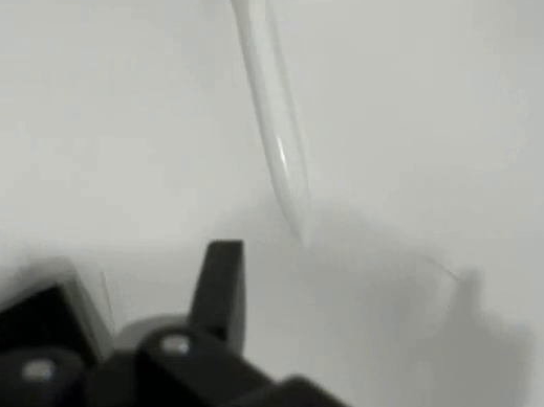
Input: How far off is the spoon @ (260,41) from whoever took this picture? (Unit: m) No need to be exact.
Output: 0.26
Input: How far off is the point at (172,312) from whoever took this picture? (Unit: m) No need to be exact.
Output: 0.29
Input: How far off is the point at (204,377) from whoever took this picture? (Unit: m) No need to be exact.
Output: 0.10
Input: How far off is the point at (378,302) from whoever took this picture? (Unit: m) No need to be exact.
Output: 0.29
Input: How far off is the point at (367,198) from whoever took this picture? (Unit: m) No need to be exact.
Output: 0.28
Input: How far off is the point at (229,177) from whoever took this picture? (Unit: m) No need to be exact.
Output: 0.28
